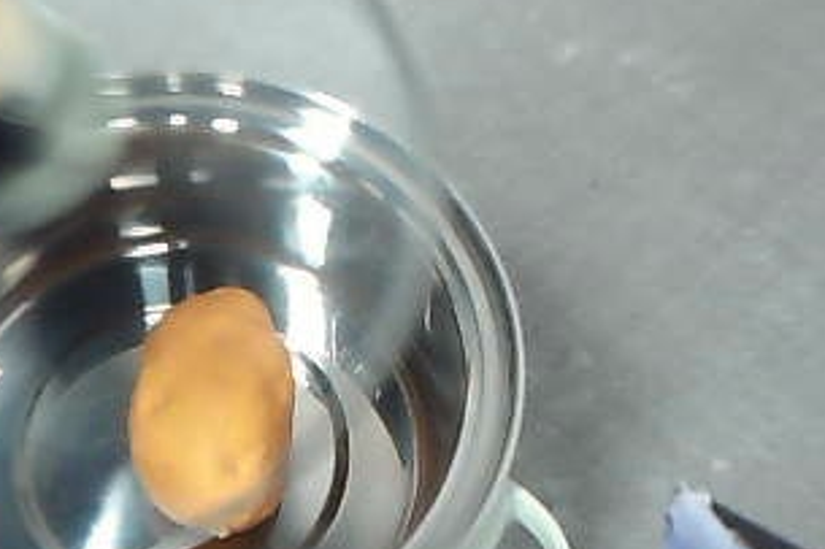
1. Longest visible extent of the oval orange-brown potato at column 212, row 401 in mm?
89 millimeters.
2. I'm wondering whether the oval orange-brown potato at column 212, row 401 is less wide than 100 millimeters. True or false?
True.
